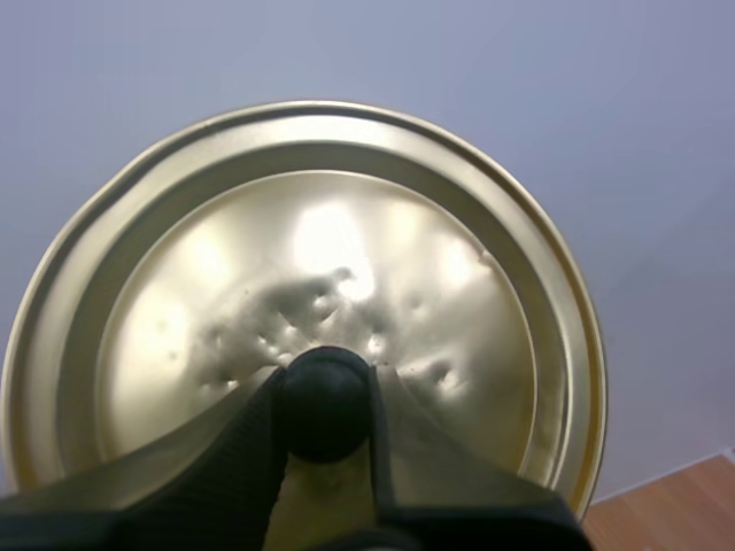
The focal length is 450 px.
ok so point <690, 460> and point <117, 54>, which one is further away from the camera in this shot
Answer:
point <690, 460>
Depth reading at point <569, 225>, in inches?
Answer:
11.9
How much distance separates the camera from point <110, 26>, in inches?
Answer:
7.5
